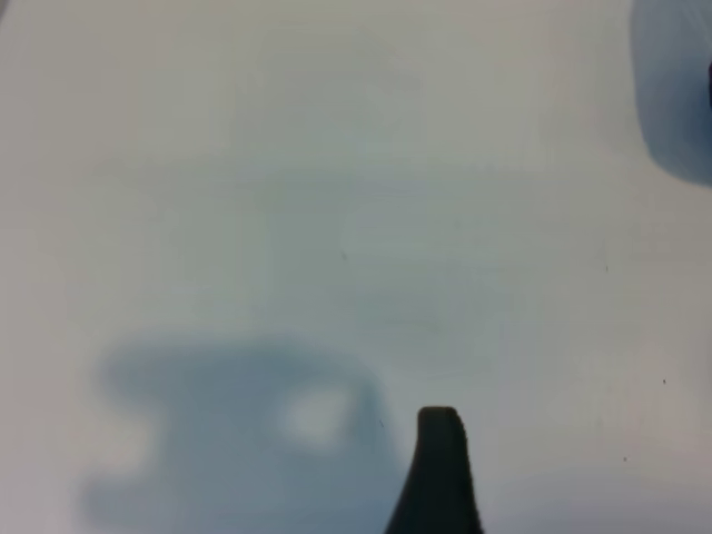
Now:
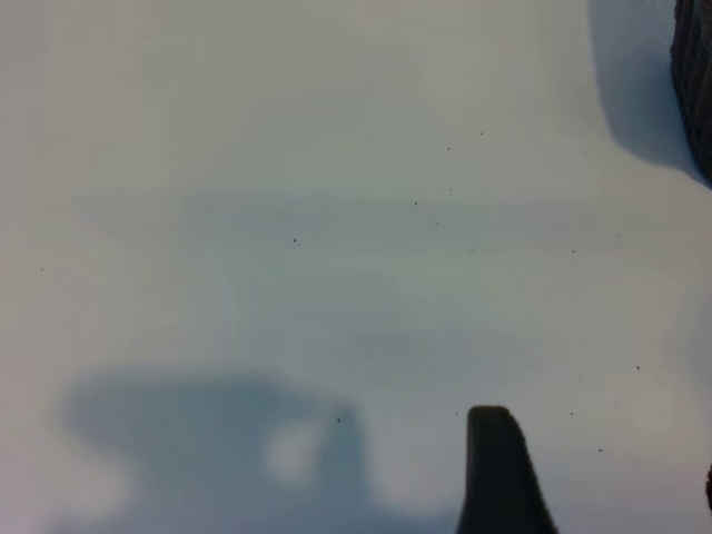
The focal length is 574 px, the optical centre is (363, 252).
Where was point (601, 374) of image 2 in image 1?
[619, 387]
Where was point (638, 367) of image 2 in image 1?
[655, 382]
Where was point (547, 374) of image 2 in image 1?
[568, 385]
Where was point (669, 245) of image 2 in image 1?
[695, 265]
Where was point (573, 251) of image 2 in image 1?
[600, 268]
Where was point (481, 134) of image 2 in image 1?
[517, 149]
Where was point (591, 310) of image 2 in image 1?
[613, 326]
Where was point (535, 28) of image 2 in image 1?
[578, 40]
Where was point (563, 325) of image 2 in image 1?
[586, 339]
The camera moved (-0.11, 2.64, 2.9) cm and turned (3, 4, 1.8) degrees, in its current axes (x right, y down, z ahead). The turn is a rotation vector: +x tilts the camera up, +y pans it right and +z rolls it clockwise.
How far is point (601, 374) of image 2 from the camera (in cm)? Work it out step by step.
Same point in image 1: (619, 387)
Lens distortion: small
Corrected for the turn = (619, 387) rotated by (-3, -4, -1.8) degrees = (580, 407)
Disparity in y = 407 - 374 = 33 px
Pixels from centre = 407 - 252 = 155 px
Depth = (focal length * move down - pixels from centre * move ahead) / disparity = (574 * 2.64 - 155 * 2.9) / 33 = (1515.36 - 449.5) / 33 = 1065.86 / 33 = 32.3 cm
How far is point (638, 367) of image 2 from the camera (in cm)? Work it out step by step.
Same point in image 1: (655, 382)
Lens distortion: small
Corrected for the turn = (655, 382) rotated by (-3, -4, -1.8) degrees = (614, 401)
Disparity in y = 401 - 367 = 34 px
Pixels from centre = 401 - 252 = 149 px
Depth = (focal length * move down - pixels from centre * move ahead) / disparity = (574 * 2.64 - 149 * 2.9) / 34 = (1515.36 - 432.1) / 34 = 1083.26 / 34 = 31.9 cm
